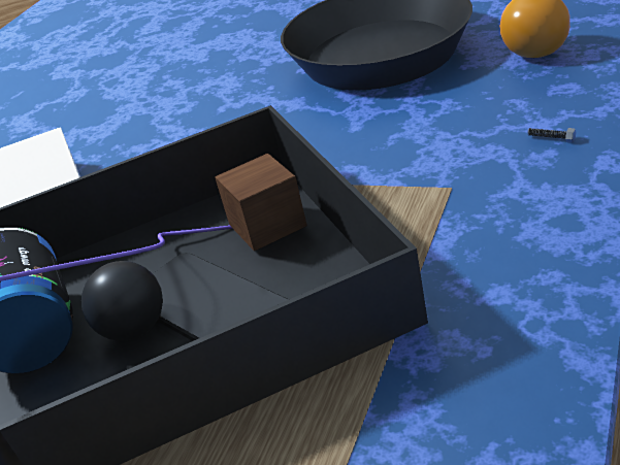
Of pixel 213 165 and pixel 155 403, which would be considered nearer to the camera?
pixel 155 403

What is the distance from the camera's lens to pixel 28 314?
2.285 ft

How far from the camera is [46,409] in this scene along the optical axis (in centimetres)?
58.4

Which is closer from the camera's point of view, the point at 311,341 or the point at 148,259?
the point at 311,341

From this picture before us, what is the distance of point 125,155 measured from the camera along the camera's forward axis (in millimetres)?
1024

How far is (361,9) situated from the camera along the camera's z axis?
1185 millimetres

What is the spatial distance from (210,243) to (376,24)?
1.610 feet

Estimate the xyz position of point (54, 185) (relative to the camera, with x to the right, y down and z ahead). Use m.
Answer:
(-0.262, -0.049, 0.893)

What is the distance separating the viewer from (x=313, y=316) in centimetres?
63.9

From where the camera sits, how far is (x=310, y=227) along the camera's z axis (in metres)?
0.82

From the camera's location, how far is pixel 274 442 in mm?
621

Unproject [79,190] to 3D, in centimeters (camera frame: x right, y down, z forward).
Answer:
(-22.1, -4.1, 84.1)

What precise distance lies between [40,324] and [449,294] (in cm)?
33.2

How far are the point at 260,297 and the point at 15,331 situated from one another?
199 mm

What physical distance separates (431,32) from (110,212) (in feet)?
1.64

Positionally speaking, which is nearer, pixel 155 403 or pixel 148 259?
pixel 155 403

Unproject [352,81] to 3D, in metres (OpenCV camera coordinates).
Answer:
(0.050, -0.177, 1.030)

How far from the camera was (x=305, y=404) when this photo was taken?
0.65m

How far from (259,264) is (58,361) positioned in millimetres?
193

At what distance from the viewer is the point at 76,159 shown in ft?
3.41

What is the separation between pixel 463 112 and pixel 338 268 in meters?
0.28
